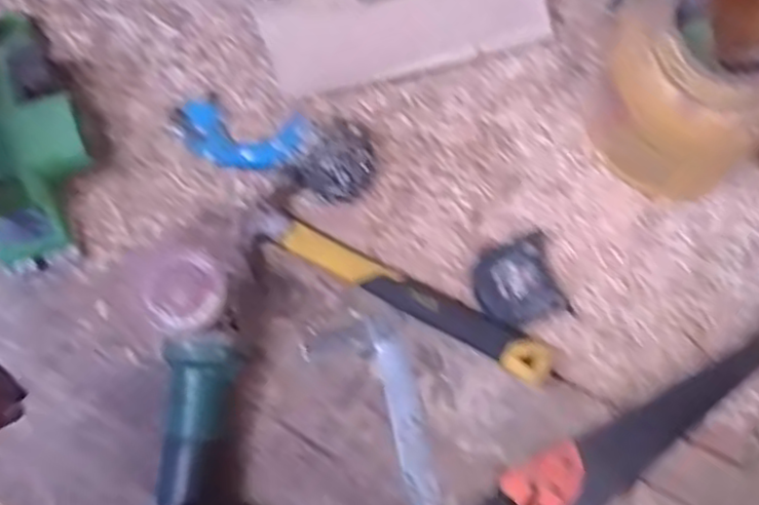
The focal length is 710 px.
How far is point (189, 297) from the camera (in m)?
0.58
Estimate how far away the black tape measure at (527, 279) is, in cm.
70.2
